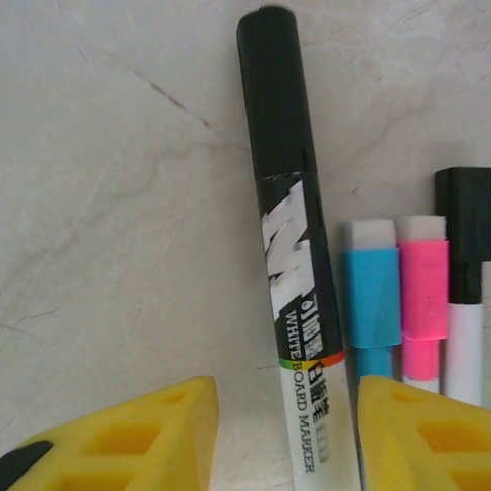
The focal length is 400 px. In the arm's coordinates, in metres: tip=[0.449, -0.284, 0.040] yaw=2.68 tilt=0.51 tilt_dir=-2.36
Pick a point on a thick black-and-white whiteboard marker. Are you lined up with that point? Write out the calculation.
Thick black-and-white whiteboard marker: pixel (288, 256)
Going straight down, the gripper lands at: (288, 398)
Gap right in the image ≈ -0.001 m
Gap up in the image ≈ 0.033 m
Image right, in the arm's axes = (cos(yaw), sin(yaw)) = (cos(2.68), sin(2.68)) = (-0.895, 0.445)
Image up, in the arm's axes = (-sin(yaw), cos(yaw)) = (-0.445, -0.895)
Move = gap right · image right + gap up · image up = -0.001 · (-0.895, 0.445) + 0.033 · (-0.445, -0.895) = (-0.014, -0.030) m
New position = tip + move = (0.449, -0.284) + (-0.014, -0.030) = (0.435, -0.314) m
Length of the move = √((-0.014)² + (-0.030)²) = 0.033 m
Lined up (within 0.02 m)? 0.033 ≥ 0.02, so no
